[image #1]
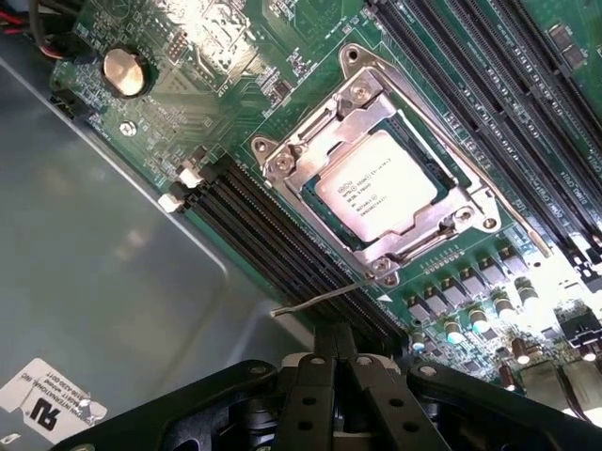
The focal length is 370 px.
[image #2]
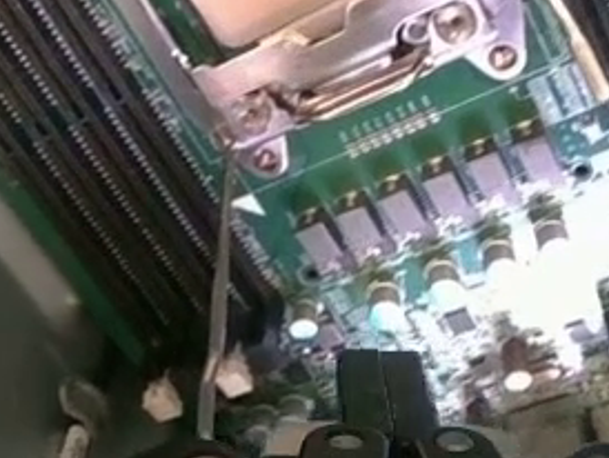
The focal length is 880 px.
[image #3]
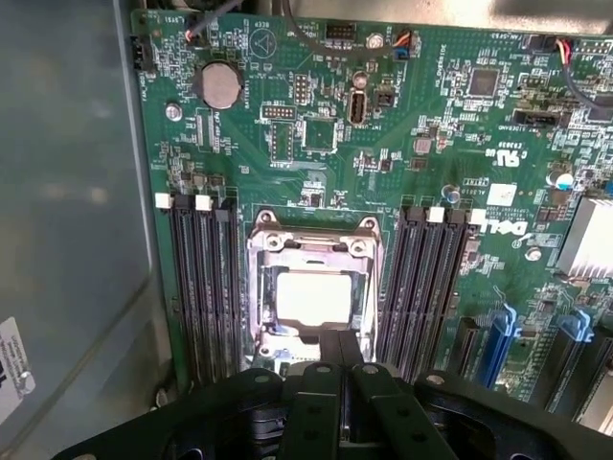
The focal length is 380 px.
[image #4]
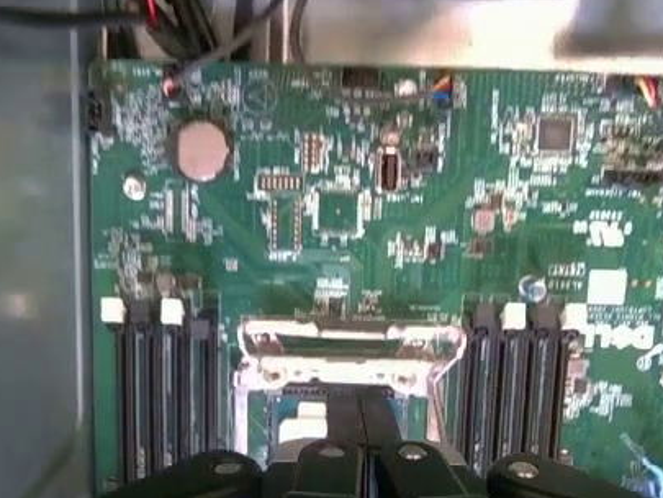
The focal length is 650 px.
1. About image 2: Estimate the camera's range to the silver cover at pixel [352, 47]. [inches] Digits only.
6.6
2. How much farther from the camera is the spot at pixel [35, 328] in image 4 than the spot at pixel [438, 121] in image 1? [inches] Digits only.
1.8
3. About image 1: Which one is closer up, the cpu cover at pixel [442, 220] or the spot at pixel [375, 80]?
spot at pixel [375, 80]
